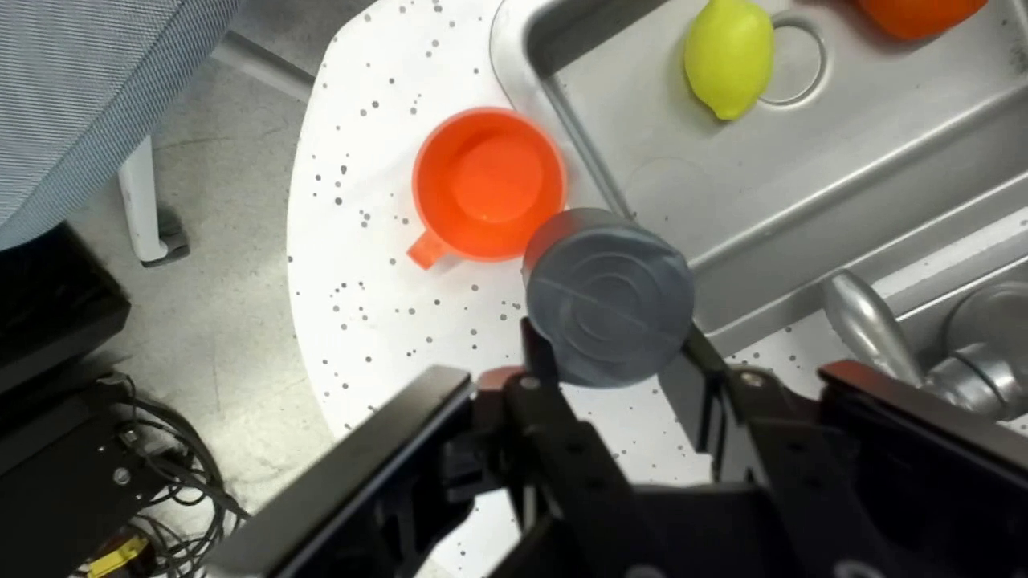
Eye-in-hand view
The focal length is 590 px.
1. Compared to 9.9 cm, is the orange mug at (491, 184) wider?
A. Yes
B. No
B
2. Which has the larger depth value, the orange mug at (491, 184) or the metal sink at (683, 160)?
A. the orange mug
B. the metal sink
B
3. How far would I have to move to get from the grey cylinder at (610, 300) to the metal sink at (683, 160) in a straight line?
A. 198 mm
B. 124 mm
A
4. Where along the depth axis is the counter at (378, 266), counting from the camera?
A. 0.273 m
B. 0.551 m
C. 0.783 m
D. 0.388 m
A
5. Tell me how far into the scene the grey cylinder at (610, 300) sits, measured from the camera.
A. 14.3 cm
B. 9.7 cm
A
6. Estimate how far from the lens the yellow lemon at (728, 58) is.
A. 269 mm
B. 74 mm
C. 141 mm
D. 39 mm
A
